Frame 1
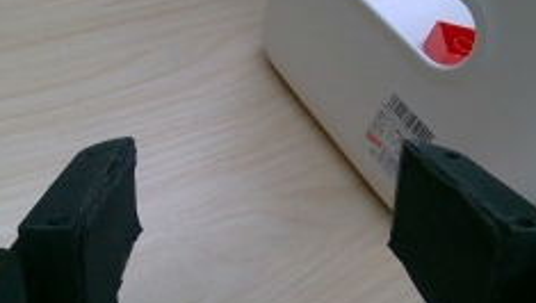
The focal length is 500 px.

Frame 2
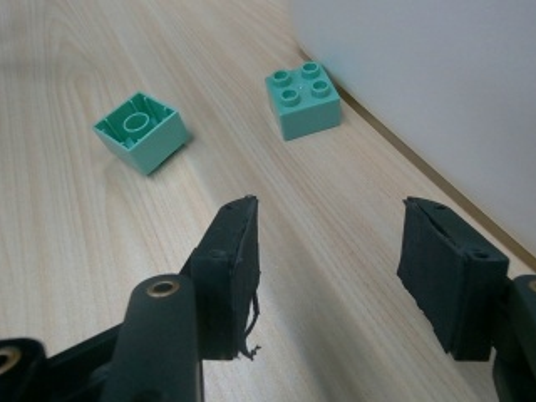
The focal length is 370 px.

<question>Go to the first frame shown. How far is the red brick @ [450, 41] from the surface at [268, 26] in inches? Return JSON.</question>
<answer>{"answer_in": 4.2}</answer>
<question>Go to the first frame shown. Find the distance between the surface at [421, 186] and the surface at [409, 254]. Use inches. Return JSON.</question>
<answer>{"answer_in": 0.6}</answer>
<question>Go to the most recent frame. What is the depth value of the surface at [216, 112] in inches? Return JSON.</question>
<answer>{"answer_in": 8.4}</answer>
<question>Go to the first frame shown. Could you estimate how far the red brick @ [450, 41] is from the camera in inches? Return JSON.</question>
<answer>{"answer_in": 11.5}</answer>
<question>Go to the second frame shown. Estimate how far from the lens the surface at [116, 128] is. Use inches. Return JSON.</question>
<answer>{"answer_in": 7.6}</answer>
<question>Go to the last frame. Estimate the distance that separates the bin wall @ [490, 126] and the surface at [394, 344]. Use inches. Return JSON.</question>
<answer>{"answer_in": 3.2}</answer>
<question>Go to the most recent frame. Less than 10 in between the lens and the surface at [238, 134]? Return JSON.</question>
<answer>{"answer": true}</answer>
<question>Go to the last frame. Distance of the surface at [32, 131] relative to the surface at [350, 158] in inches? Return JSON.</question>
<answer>{"answer_in": 7.5}</answer>
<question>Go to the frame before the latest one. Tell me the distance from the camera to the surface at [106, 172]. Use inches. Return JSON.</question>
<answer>{"answer_in": 3.4}</answer>
